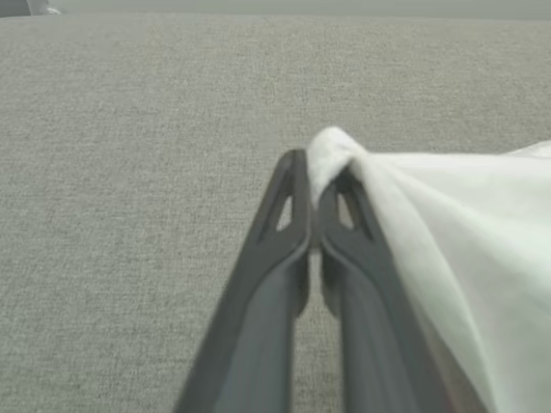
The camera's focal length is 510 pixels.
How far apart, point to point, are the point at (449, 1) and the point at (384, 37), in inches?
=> ~11.9 inches
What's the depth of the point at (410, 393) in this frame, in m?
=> ~0.063 meters
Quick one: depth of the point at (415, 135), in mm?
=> ~277 millimeters
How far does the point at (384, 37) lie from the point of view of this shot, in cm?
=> ~36.9 centimeters
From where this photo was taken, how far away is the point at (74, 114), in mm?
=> ~296 millimeters
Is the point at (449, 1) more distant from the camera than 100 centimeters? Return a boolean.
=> False
